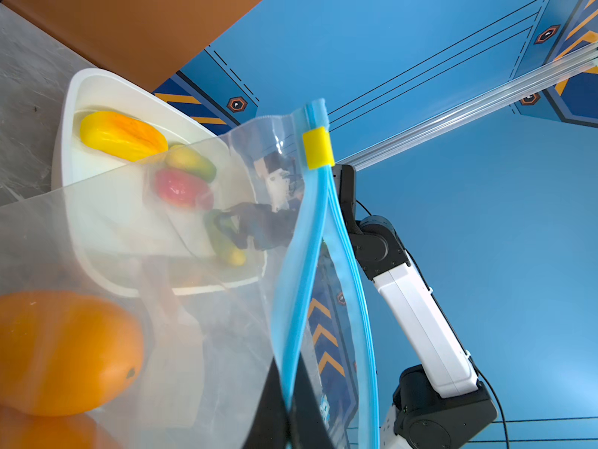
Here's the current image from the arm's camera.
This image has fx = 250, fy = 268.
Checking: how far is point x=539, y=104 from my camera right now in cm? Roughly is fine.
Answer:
72cm.
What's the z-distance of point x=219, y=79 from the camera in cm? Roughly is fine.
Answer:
50cm.
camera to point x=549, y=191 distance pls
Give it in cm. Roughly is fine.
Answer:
68cm.
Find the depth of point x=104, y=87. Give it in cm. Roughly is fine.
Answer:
32cm.
